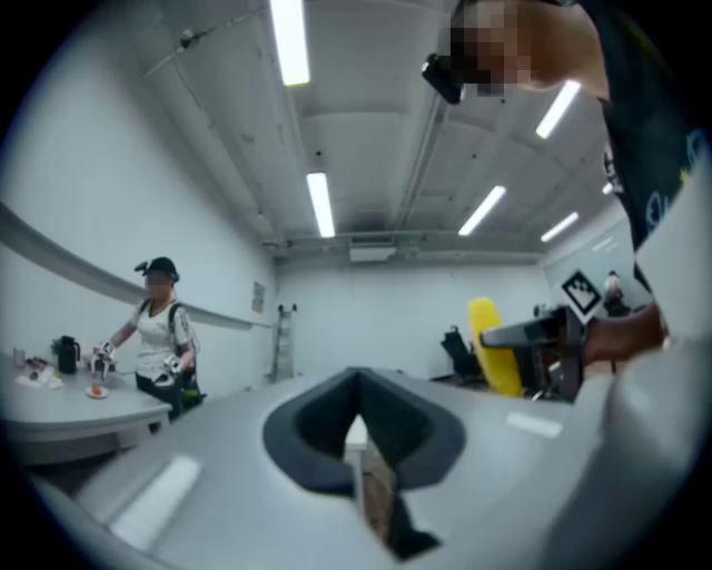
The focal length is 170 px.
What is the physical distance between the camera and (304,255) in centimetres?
391.6

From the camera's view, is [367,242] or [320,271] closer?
[367,242]

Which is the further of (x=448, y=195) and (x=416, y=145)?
(x=448, y=195)

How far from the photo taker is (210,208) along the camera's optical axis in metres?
1.670

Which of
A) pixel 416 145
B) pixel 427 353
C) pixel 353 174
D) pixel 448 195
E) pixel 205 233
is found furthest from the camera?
pixel 427 353

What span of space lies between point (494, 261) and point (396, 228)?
10.220 feet

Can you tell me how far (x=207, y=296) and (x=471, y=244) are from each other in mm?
5366

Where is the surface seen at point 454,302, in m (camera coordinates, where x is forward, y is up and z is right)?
(3.567, -0.417, 2.254)

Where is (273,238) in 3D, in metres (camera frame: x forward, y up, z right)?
(2.973, 0.876, -1.616)

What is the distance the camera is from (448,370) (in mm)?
3097

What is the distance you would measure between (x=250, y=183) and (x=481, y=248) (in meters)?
5.084

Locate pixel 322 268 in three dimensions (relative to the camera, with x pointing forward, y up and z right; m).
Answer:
(3.813, 0.357, -0.811)

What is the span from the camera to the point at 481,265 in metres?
3.896

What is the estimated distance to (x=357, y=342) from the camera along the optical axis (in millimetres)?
3290

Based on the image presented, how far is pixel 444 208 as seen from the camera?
3.179 metres

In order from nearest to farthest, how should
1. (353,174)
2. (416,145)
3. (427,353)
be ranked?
(416,145), (353,174), (427,353)

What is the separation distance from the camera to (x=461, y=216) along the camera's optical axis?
3.392 meters

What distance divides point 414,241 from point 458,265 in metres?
1.471

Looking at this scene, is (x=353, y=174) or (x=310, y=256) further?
(x=310, y=256)

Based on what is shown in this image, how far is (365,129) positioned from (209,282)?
274.1 cm

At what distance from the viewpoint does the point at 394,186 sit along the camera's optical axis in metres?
2.577

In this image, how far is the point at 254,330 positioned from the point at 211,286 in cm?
128.7

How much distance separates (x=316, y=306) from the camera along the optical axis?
11.548 feet
